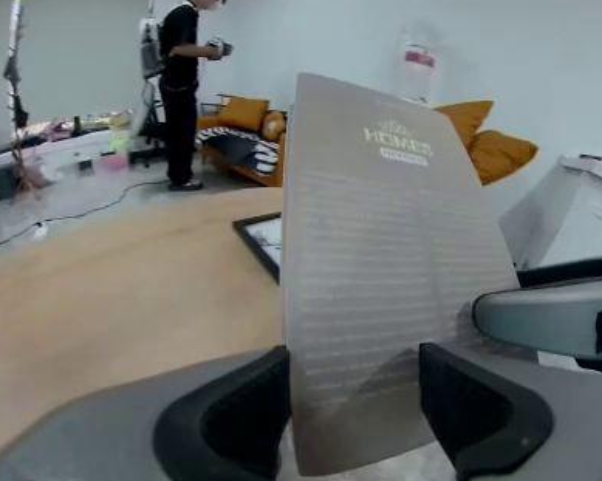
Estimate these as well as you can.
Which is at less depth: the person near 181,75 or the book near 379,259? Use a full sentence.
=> Checking the person near 181,75 against the book near 379,259, the one with less depth is the book.
